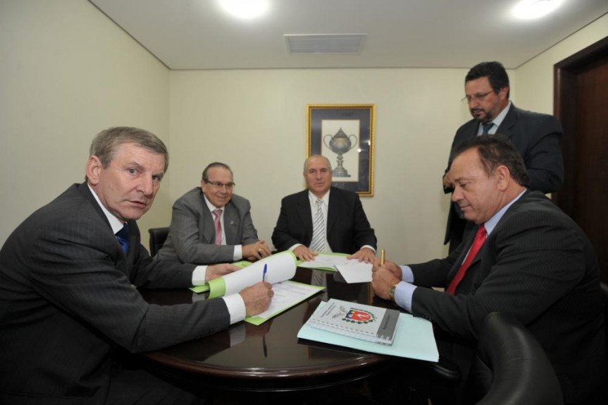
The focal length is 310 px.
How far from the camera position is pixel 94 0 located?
2.28 metres

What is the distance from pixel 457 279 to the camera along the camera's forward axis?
1359 mm

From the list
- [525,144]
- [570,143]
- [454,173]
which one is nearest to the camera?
[454,173]

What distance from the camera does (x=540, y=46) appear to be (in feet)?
9.88

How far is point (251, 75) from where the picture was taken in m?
3.64

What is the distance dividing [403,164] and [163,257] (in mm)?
2727

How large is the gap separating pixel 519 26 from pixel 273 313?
310cm

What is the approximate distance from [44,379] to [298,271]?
3.58ft

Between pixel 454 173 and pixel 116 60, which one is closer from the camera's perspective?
pixel 454 173

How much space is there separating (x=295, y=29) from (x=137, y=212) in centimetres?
225

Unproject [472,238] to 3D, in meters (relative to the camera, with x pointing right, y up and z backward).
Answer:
(0.82, -0.18, -1.53)

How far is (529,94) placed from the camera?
11.0ft

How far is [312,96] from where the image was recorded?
3.64m

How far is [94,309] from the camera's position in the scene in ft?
2.83

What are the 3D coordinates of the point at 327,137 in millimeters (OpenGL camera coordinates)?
(270, 758, -3656)

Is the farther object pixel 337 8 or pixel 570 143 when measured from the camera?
pixel 570 143

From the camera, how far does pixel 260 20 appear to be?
2.57 m

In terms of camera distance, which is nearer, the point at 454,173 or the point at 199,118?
the point at 454,173

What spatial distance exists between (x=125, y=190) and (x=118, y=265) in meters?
0.25

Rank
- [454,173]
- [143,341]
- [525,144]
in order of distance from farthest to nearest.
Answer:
1. [525,144]
2. [454,173]
3. [143,341]

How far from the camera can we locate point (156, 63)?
3365 millimetres

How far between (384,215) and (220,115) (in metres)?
2.27

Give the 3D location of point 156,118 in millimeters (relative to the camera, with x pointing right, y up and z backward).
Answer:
(-1612, 914, -3441)
